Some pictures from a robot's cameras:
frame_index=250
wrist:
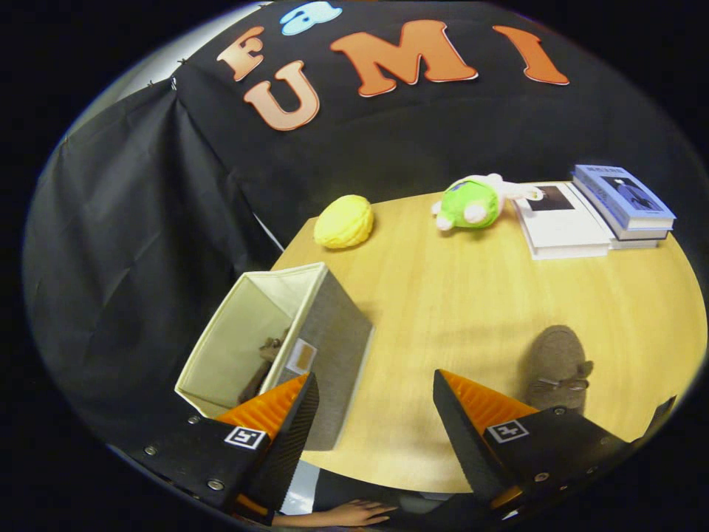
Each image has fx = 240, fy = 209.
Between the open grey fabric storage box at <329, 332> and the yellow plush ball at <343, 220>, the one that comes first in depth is the open grey fabric storage box.
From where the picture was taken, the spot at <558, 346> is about 183 mm away.
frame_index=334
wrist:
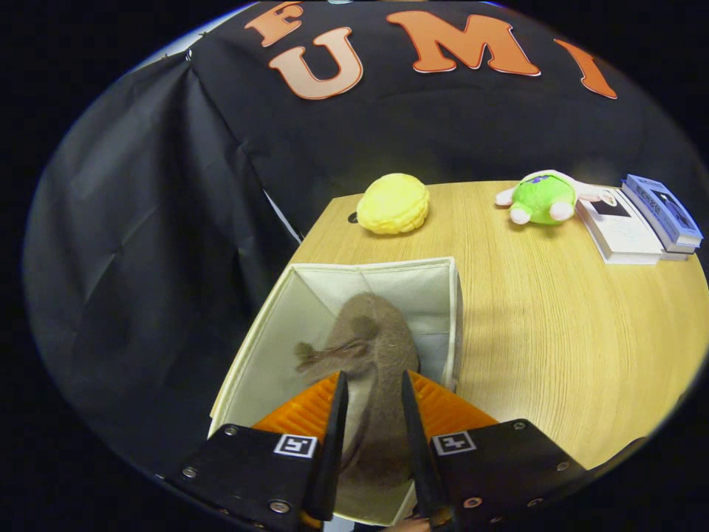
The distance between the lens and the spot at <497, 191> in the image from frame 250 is 387 mm.
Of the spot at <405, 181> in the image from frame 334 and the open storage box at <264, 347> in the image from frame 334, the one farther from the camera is the spot at <405, 181> in the image from frame 334.
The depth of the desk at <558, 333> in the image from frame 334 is 238 mm.
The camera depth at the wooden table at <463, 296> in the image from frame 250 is 373 mm.
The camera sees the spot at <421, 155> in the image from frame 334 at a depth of 659 mm.
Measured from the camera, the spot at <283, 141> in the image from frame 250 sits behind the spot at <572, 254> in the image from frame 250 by 495 mm.
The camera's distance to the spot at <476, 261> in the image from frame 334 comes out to 394 mm.
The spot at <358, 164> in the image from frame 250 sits 778 mm from the camera.
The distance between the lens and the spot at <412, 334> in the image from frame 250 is 363 mm.
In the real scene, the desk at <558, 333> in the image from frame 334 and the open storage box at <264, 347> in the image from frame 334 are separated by 384 mm, point to point.
